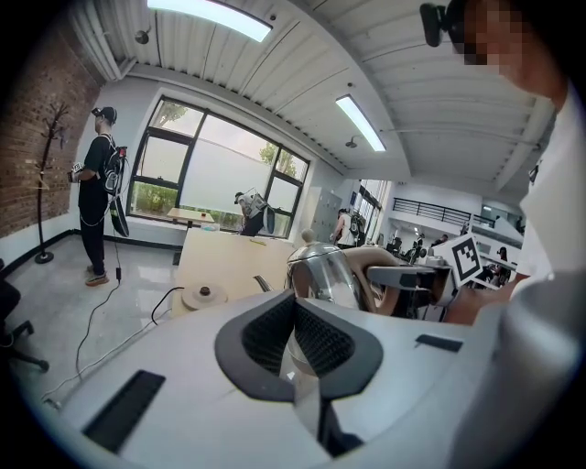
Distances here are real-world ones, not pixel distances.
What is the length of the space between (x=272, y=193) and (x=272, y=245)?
204.4 centimetres

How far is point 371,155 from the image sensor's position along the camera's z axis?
2.609 m

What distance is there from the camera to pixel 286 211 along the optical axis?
3.412m

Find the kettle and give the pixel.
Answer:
(325, 274)

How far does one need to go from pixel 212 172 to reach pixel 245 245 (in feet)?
6.538

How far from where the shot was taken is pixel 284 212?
3375 millimetres

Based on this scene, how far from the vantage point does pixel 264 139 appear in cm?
256.4

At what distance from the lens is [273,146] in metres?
2.741

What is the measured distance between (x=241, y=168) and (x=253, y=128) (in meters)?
0.841

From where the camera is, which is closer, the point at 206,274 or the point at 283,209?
the point at 206,274

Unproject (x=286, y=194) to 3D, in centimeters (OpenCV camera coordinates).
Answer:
(-17.3, -88.7, 328.3)

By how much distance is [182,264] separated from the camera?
0.537 m

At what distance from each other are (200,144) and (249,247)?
7.502 feet

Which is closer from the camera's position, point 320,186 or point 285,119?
point 285,119

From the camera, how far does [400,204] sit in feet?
17.027

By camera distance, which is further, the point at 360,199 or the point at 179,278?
the point at 360,199

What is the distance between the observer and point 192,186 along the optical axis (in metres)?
2.095

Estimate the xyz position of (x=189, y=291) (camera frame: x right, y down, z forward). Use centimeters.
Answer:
(-33.1, 19.5, 36.3)
